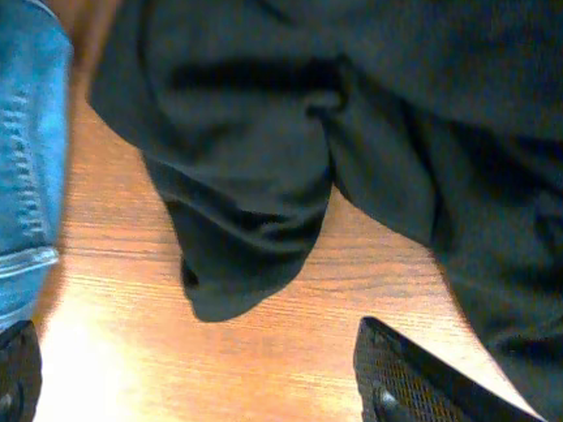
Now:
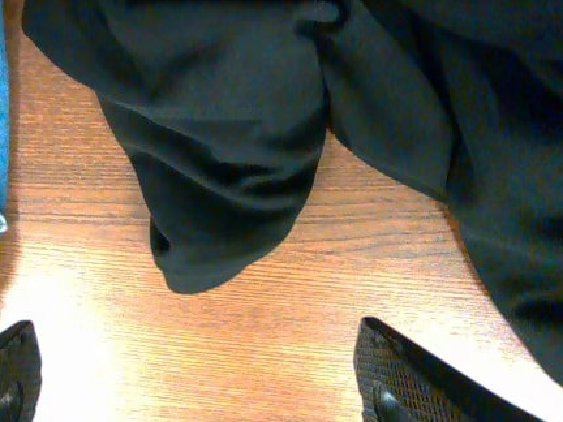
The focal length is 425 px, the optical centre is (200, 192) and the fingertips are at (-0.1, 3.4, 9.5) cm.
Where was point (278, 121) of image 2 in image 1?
[291, 181]
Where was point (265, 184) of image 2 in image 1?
[279, 230]
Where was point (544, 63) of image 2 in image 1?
[512, 134]
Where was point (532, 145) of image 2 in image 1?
[503, 205]
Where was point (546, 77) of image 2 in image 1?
[512, 150]
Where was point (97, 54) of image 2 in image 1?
[146, 123]
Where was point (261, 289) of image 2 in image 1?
[274, 320]
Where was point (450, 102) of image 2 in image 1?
[433, 169]
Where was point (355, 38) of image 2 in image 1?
[354, 119]
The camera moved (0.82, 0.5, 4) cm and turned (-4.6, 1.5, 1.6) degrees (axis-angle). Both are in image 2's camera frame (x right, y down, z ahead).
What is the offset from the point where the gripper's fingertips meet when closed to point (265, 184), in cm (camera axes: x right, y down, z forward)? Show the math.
Match in image 1: (279, 230)
Lens distortion: small
With the camera's turn undone = (279, 230) rotated by (4.6, -1.5, -1.6) degrees = (268, 194)
Parallax in y = 194 - 184 = 10 px
Pixels from centre = 194 - 192 = 2 px
Depth = (focal length * move down - pixels from centre * move ahead) / parallax = (425 * 0.5 - 2 * 4) / 10 = (212.5 - 8) / 10 = 204.5 / 10 = 20.4 cm
Right of the camera = (x - centre x) * depth / focal length = (265 - 200) * 20.4 / 425 = 3.1 cm
Down from the camera = (y - centre y) * depth / focal length = (184 - 192) * 20.4 / 425 = -0.4 cm
From the fingertips = (right, down, depth) - fingertips = (3.1, -0.4, 20.4) - (-0.1, 3.4, 9.5) = (3.2, -3.8, 10.9) cm
Between the fingers? no
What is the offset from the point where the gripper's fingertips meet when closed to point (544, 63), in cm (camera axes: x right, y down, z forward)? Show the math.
Match in image 1: (512, 134)
Lens distortion: small
With the camera's turn undone = (512, 134) rotated by (4.6, -1.5, -1.6) degrees = (497, 92)
Parallax in x = 497 - 544 = -47 px
Pixels from centre = 497 - 200 = 297 px
Depth = (focal length * move right - pixels from centre * move ahead) / parallax = (425 * 0.82 - 297 * 4) / (-47) = (348.5 - 1188) / (-47) = -839.5 / (-47) = 17.9 cm
Right of the camera ≈ 14.7 cm
Down from the camera ≈ -5.5 cm
From the fingertips = (right, down, depth) - fingertips = (14.7, -5.5, 17.9) - (-0.1, 3.4, 9.5) = (14.8, -8.9, 8.4) cm
Between the fingers? no
